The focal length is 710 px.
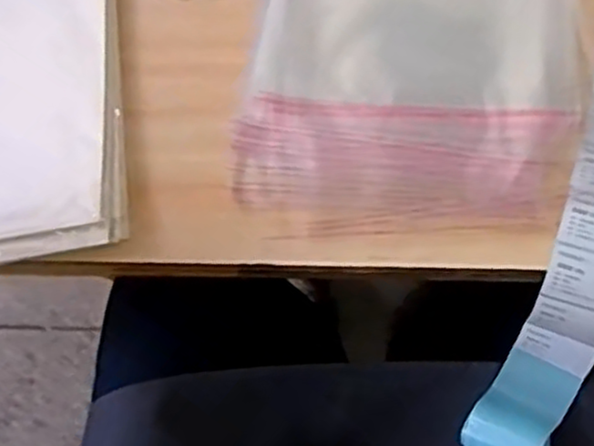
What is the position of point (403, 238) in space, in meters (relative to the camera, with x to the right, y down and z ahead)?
(0.080, 0.012, 0.526)

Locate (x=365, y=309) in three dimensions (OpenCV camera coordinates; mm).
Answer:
(104, 126, 1062)

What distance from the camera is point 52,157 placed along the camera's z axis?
21.96 inches

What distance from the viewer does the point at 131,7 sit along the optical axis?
0.606 m

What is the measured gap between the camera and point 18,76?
0.587 metres

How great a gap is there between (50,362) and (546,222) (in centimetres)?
110.5

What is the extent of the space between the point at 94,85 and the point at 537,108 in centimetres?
34.5

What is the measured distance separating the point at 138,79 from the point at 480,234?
296mm

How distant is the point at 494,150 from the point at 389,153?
0.079 meters

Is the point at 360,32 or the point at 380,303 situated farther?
the point at 380,303

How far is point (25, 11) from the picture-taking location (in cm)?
60.9

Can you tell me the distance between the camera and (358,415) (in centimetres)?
58.8

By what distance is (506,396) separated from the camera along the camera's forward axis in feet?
1.817

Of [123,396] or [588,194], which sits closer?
[588,194]

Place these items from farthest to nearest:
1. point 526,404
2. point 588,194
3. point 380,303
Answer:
1. point 380,303
2. point 526,404
3. point 588,194

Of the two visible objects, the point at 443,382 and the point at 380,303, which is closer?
the point at 443,382

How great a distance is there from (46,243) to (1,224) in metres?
0.034

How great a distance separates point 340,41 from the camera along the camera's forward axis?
55.8 cm

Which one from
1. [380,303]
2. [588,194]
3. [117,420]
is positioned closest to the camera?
[588,194]

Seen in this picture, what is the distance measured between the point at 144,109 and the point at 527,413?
0.379 metres

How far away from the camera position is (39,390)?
136.8 cm

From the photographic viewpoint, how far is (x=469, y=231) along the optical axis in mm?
517

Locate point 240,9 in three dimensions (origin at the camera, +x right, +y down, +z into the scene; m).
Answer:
(-0.046, -0.177, 0.590)
